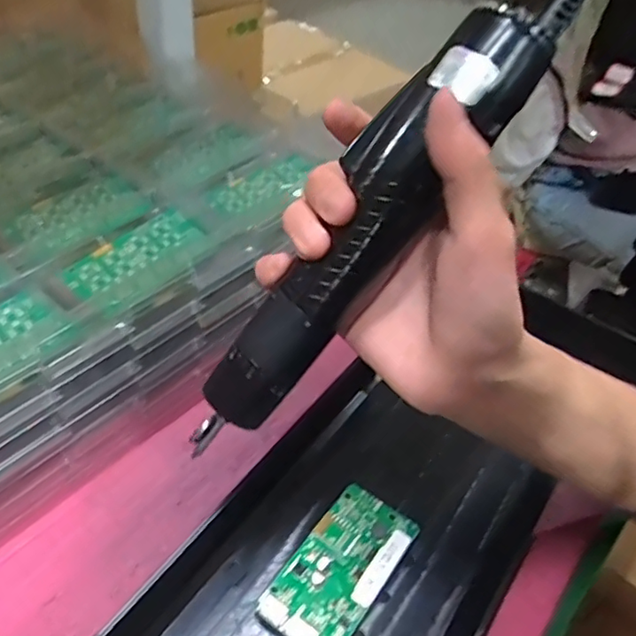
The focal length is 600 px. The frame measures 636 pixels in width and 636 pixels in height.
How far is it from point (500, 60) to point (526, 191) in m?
1.288

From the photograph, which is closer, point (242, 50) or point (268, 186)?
point (268, 186)

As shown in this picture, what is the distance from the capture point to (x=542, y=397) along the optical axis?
0.265m

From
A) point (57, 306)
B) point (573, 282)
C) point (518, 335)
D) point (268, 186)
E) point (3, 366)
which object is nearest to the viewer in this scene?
point (518, 335)

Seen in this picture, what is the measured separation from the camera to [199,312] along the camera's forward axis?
366 mm

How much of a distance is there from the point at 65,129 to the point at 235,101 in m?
0.946

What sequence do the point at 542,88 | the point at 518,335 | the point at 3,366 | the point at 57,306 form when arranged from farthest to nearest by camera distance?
1. the point at 542,88
2. the point at 57,306
3. the point at 3,366
4. the point at 518,335

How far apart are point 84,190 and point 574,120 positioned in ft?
3.934

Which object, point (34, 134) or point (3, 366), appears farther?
point (34, 134)

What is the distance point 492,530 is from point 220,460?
0.556 ft

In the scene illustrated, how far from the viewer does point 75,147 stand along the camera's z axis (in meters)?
0.464

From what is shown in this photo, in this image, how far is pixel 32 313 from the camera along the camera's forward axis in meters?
0.335

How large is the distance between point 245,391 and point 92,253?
173mm

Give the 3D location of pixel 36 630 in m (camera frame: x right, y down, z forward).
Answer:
(-0.142, 0.158, 0.289)

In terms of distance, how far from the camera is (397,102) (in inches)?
9.92

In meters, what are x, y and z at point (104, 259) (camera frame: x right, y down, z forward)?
(-0.136, -0.037, 0.377)

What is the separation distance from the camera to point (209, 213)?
1.373 feet

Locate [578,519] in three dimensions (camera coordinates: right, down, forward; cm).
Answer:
(15.4, 12.0, 35.8)

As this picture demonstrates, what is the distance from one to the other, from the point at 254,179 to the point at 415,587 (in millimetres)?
302

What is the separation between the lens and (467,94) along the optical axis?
0.237m

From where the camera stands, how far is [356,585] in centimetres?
31.4

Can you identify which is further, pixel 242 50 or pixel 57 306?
pixel 242 50

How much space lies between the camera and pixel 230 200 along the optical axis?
0.438 metres
